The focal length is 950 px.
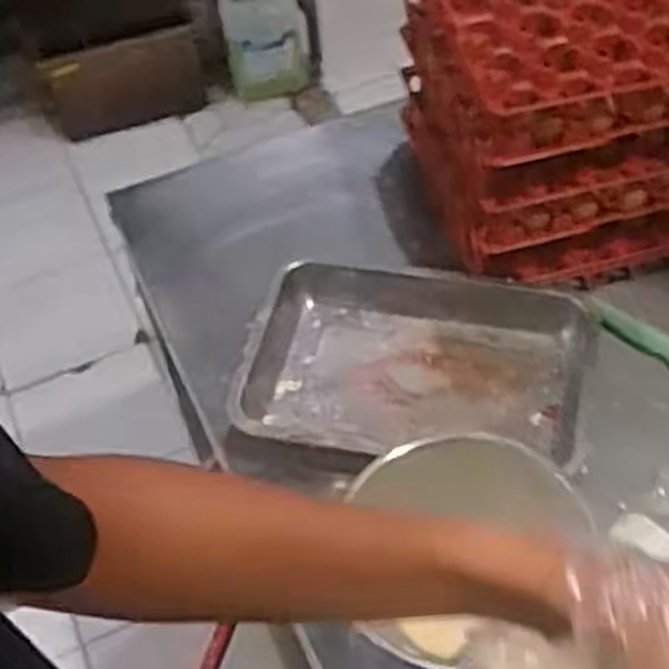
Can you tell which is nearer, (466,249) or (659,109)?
(659,109)

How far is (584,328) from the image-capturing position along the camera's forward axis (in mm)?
870

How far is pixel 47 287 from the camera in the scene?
2178mm

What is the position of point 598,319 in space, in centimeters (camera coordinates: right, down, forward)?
(24.8, -1.4, 87.5)

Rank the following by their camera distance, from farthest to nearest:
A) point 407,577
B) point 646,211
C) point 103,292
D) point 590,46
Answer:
point 103,292 → point 646,211 → point 590,46 → point 407,577

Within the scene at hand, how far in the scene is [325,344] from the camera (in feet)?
2.964

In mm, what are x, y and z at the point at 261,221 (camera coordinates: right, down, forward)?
(-78, -122, 1042)

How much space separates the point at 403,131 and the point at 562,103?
358mm

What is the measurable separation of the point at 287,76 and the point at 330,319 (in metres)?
1.666

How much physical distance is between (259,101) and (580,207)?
5.814ft

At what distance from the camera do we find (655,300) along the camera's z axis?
0.908 meters

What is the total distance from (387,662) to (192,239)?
1.786 ft

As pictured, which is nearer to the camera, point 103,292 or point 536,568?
point 536,568

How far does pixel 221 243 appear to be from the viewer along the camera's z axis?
1049 mm

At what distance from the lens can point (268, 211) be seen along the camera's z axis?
1042 mm

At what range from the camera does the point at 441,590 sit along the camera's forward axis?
40.5 centimetres

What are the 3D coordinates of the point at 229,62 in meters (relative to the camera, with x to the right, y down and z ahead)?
(-0.261, -0.682, 2.432)

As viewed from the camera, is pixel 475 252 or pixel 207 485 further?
pixel 475 252

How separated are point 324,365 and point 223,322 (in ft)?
0.732

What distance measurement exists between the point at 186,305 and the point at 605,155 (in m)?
0.513

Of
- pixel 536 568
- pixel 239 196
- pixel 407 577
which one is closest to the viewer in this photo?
pixel 536 568

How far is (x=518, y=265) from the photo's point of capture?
87.2cm

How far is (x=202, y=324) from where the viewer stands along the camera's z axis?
110.2 cm
